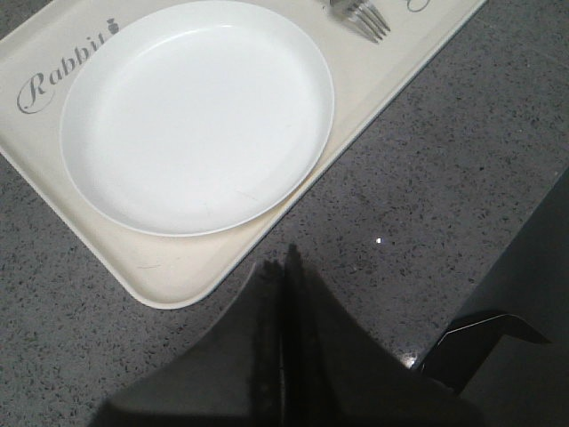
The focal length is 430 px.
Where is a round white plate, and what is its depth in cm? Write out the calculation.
Pixel: (196, 119)
Opposite edges: (72, 181), (322, 56)
Size in the image = √((322 - 72)² + (181 - 56)²) = 280 px
Actual size ≈ 18.3 cm
Distance from the camera = focal length · actual size / size in the image = 430 · 18.3 / 280 = 28.1 cm
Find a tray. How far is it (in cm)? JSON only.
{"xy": [166, 271], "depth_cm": 26.7}
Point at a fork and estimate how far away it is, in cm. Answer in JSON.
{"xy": [374, 28], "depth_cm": 32.7}
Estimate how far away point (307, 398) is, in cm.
7.1
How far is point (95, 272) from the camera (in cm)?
27.3
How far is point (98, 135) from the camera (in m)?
0.306
